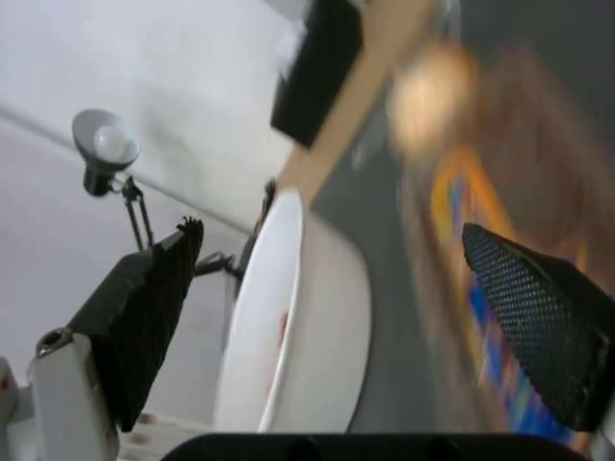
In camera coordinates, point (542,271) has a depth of 8.5 cm.
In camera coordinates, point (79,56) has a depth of 72.5 cm.
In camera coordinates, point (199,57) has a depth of 71.1 cm.
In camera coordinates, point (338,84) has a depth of 58.1 cm.
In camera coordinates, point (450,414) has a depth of 19.9 cm.
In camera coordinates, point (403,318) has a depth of 25.9 cm.
